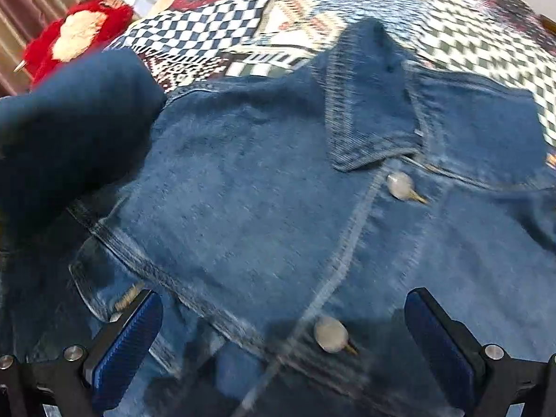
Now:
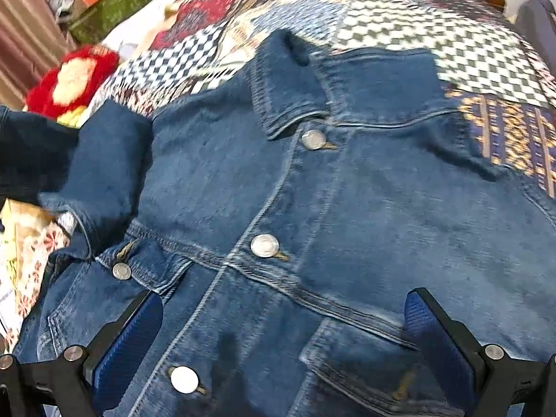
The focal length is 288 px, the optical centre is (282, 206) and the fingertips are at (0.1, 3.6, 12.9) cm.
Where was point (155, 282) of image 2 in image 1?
[173, 358]
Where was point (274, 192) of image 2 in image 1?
[345, 255]
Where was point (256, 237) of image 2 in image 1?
[321, 324]
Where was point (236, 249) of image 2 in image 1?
[296, 340]
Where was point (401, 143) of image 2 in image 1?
[496, 209]
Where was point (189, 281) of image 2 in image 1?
[222, 366]
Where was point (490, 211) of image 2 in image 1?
out of view
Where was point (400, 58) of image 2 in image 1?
[509, 99]
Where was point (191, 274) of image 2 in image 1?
[225, 356]
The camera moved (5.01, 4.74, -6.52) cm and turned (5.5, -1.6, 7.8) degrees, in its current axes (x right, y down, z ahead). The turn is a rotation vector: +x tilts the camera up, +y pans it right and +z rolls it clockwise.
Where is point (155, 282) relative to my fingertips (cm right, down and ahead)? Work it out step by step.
Match in image 1: (173, 358)
Lens distortion: too large to triangulate
Depth ≈ 19.1 cm
Right of the camera ≈ -9.3 cm
Down from the camera ≈ 5.5 cm
Offset = (right, down, depth) − fingertips = (-9.3, 5.5, 19.1) − (0.1, 3.6, 12.9) = (-9.4, 1.9, 6.2) cm
Between the fingers? no
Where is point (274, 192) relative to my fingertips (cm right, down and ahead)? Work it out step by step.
Match in image 1: (345, 255)
Lens distortion: small
With the camera's turn undone = (345, 255) rotated by (-5.5, 1.6, -7.8) degrees = (363, 274)
Disparity in x = 363 − 274 = 89 px
Pixels from centre = 363 − 282 = 81 px
Depth = (focal length × move right − pixels from centre × move ahead) / disparity = (288 × 5.01 − 81 × (-6.52)) / 89 = (1442.88 − (-528.12)) / 89 = 1971 / 89 = 22.1 cm
Right of the camera = (x − centre x) × depth / focal length = (274 − 282) × 22.1 / 288 = -0.6 cm
Down from the camera = (y − centre y) × depth / focal length = (192 − 206) × 22.1 / 288 = -1.1 cm
Offset = (right, down, depth) − fingertips = (-0.6, -1.1, 22.1) − (0.1, 3.6, 12.9) = (-0.7, -4.7, 9.2) cm
Between the fingers? no
